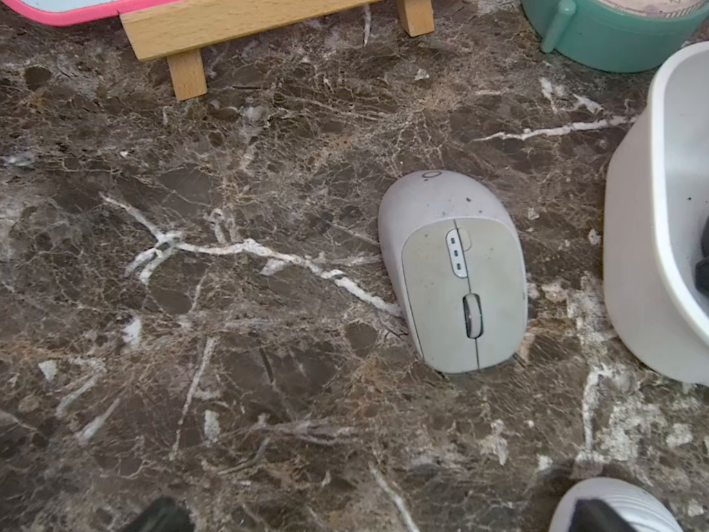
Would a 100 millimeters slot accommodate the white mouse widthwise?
yep
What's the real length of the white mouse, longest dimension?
close to 97 millimeters
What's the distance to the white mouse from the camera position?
Looks like 200 millimeters.
